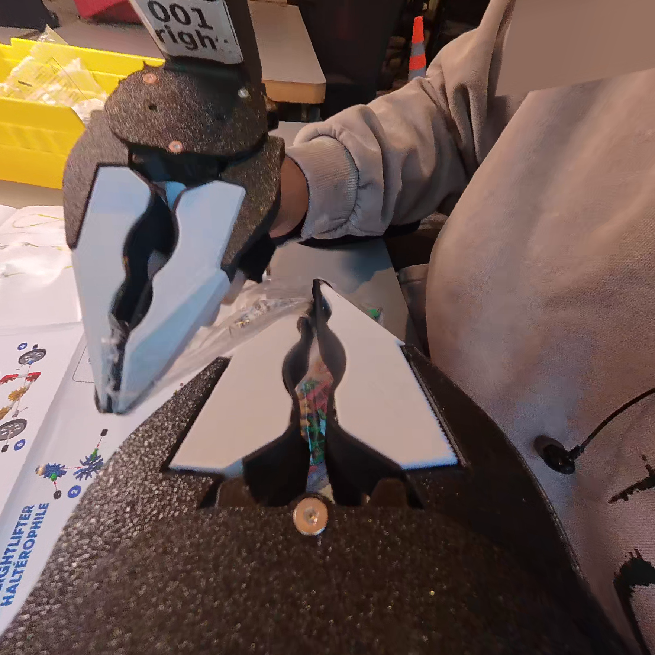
Operator: Can you estimate how far the point at (466,305) is from the point at (616,287)?
A: 8 centimetres
B: 11 centimetres
C: 16 centimetres
D: 6 centimetres
Robot: A
Operator: How far from the camera would you say the point at (369,129) is?
A: 17 centimetres
B: 26 centimetres
Robot: B
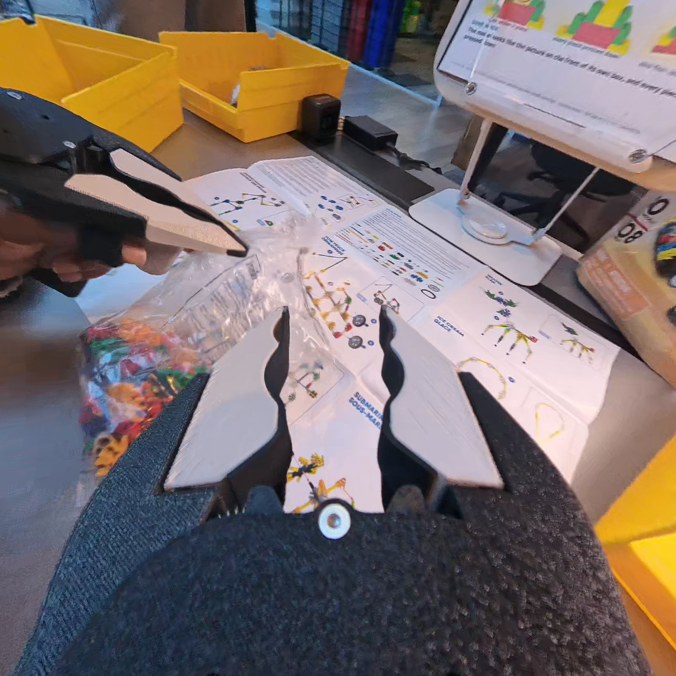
Operator: Can you estimate how far the point at (174,450) is from the point at (538,221)?
A: 386 centimetres
B: 246 centimetres
Robot: B
Operator: How far from the camera would you say the point at (14,300) is?
A: 12 centimetres
B: 26 centimetres
Robot: B
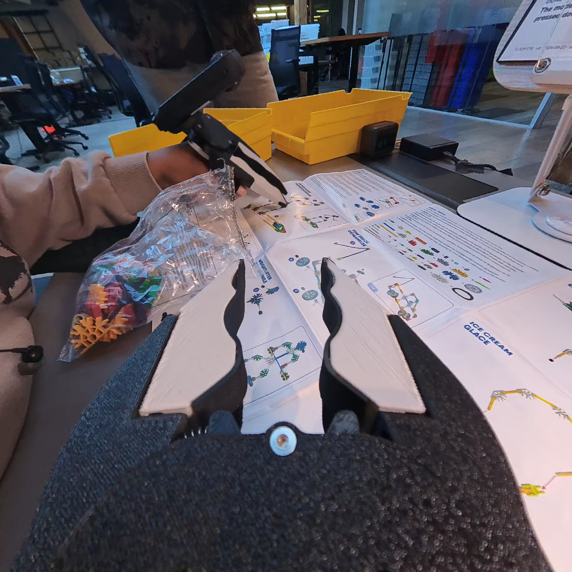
Operator: Can you estimate how far the point at (328,48) is from the point at (569,443)?
A: 210 centimetres
B: 795 centimetres
C: 409 centimetres
D: 108 centimetres
Robot: C
Operator: How far from the camera would you say the point at (569,201) is?
A: 53 centimetres
B: 35 centimetres
C: 22 centimetres
Robot: B
